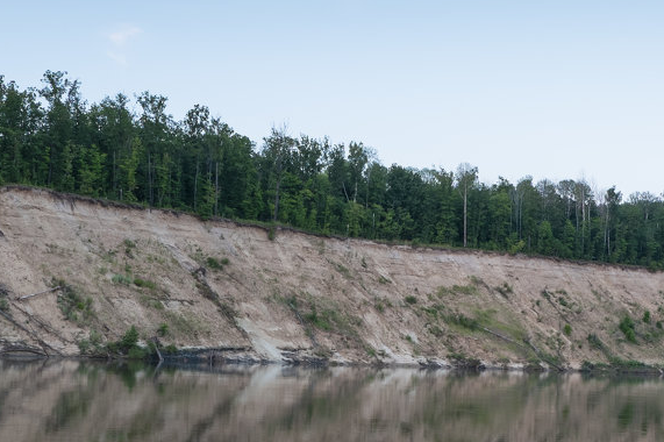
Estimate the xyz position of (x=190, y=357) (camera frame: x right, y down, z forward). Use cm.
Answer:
(-1148, 1106, 7415)

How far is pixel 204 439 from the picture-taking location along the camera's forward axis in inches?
1057

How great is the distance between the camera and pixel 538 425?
122ft

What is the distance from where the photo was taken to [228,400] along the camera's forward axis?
40.3 m

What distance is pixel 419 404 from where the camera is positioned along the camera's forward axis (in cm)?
4411

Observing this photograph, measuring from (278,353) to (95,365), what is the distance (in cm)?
1951

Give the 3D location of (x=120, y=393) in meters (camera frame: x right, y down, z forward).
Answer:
(-9.52, 7.76, 40.99)

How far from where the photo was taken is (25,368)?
5577cm

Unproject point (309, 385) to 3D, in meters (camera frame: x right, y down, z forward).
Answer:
(-1.30, 9.61, 53.64)

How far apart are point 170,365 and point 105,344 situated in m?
6.30

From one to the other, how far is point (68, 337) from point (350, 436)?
46511 millimetres

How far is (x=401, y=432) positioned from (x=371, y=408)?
27.5 feet

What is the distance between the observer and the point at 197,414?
110 feet

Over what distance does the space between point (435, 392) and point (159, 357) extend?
27.1 meters

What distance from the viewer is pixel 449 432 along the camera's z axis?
32.5 m

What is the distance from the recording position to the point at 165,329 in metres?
74.4

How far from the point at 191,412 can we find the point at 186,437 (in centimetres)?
750

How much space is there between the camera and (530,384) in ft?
223
